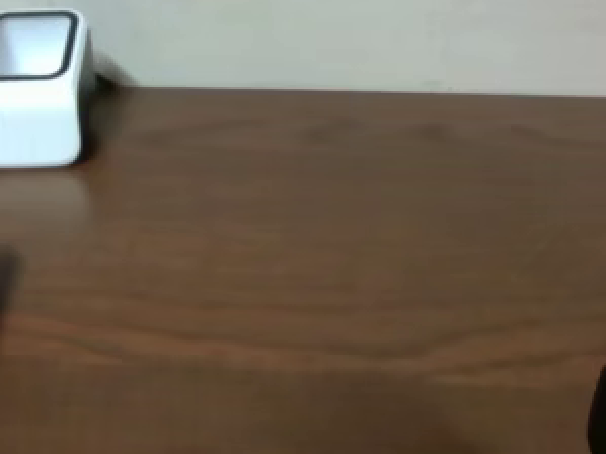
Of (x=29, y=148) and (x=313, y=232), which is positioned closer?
(x=313, y=232)

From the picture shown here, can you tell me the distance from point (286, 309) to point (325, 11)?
1.013ft

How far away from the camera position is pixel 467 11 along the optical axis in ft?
1.841

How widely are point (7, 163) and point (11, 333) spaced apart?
0.179 m

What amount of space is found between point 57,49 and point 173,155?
119 mm

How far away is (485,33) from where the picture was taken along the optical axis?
22.50 inches

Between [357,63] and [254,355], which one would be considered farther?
[357,63]

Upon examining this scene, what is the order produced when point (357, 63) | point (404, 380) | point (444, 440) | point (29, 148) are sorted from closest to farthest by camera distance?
point (444, 440)
point (404, 380)
point (29, 148)
point (357, 63)

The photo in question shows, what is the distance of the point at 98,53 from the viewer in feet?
1.927

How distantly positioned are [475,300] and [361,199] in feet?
0.376

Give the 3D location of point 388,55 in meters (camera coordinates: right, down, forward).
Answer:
(0.074, -0.152, 0.584)

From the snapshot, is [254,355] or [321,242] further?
[321,242]

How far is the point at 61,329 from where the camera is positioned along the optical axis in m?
0.340

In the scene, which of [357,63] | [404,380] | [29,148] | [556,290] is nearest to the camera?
[404,380]

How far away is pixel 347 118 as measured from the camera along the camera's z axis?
556 mm

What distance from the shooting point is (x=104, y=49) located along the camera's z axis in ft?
1.919

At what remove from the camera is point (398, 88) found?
1.974ft

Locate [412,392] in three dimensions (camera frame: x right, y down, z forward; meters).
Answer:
(0.050, 0.077, 0.316)

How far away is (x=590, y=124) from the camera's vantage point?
0.558 meters

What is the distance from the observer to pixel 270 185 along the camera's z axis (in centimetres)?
46.5

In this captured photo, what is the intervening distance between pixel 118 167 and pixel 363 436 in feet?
0.934

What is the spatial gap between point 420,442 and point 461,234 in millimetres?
164

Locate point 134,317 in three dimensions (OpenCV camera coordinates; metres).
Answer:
(-0.091, 0.048, 0.350)
